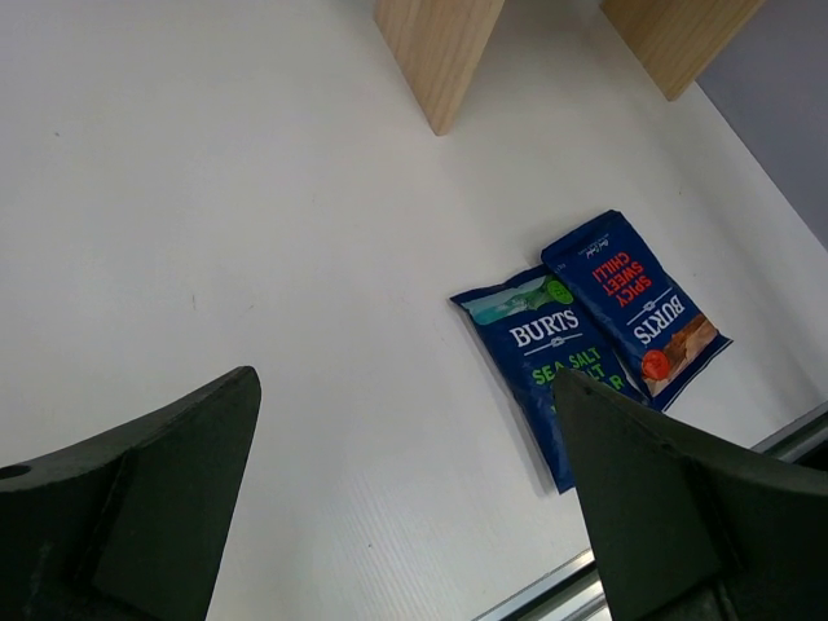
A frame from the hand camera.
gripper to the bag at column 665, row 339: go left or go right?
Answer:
right
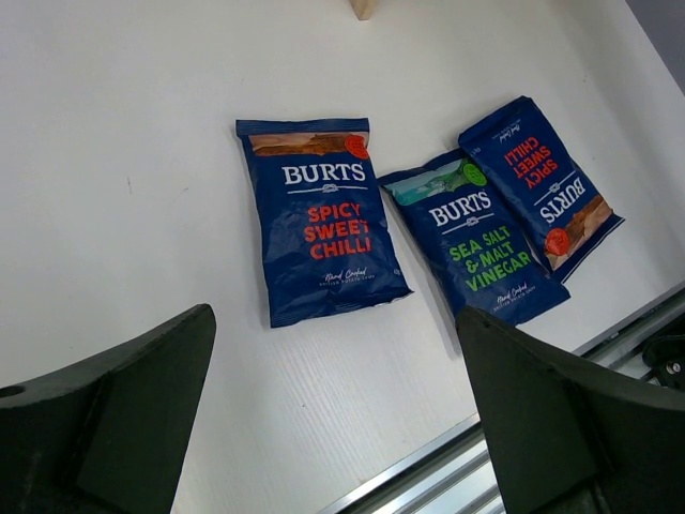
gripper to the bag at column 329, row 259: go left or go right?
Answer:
left
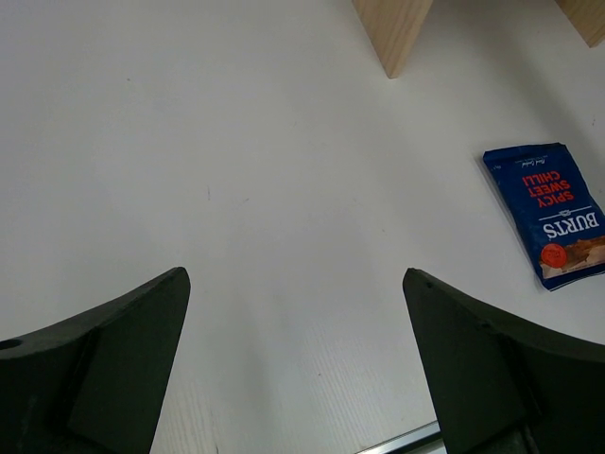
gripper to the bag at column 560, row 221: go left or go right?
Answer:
right
